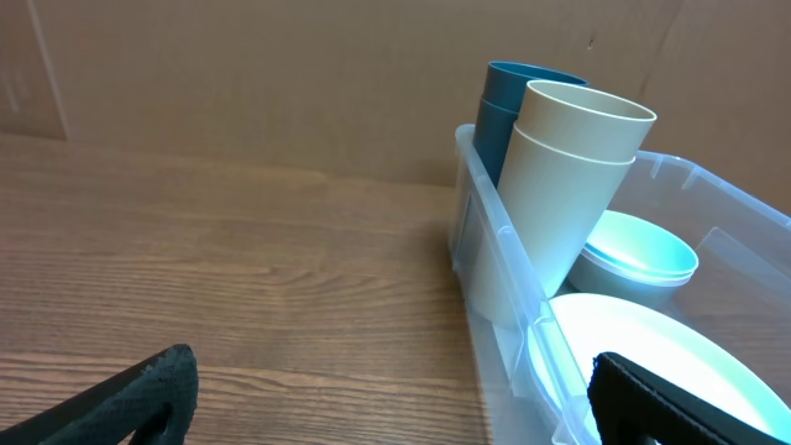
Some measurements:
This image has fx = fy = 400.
[INFO] the blue cup near 509,74 alignment move from the tool axis: right 9.5 cm / up 3.6 cm
[INFO] the container near 732,303 side relative to gripper (left/right): right
[INFO] forward distance from the fingertips along the gripper's axis to the blue cup near 509,74: 29.0 cm
[INFO] jaw tips to the container near 732,303 forward along the gripper's pointing direction: 23.2 cm
